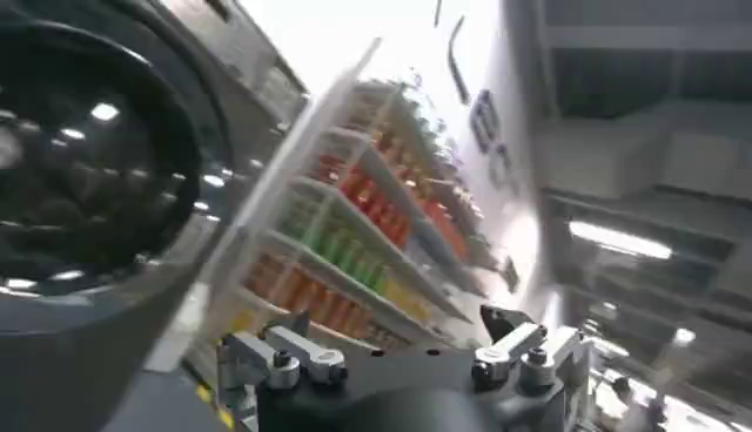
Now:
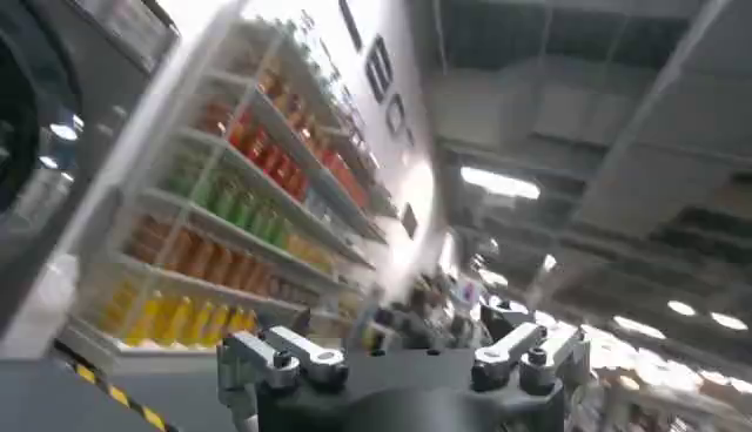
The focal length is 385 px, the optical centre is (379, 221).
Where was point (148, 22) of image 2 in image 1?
[287, 91]
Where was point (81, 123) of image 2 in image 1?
[229, 174]
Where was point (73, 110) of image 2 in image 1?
[224, 163]
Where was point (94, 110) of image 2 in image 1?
[239, 163]
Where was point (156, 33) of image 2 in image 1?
[293, 99]
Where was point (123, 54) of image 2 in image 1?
[265, 117]
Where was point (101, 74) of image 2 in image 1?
[247, 134]
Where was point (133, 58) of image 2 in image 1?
[273, 119]
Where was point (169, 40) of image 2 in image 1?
[302, 104]
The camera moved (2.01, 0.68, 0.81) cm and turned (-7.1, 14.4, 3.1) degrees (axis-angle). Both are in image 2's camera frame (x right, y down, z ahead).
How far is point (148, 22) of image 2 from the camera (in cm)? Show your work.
In image 1: (287, 91)
Lens distortion: small
With the camera's turn undone = (287, 91) rotated by (7.1, -14.4, -3.1) degrees = (157, 27)
Disparity in x = 157 − 148 = 9 px, too small to triangulate
Depth ≈ 80.4 cm
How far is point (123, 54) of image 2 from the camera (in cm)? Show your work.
In image 1: (265, 117)
Lens distortion: small
With the camera's turn undone = (265, 117) rotated by (7.1, -14.4, -3.1) degrees = (132, 57)
Disparity in x = 132 − 123 = 9 px, too small to triangulate
Depth ≈ 76.8 cm
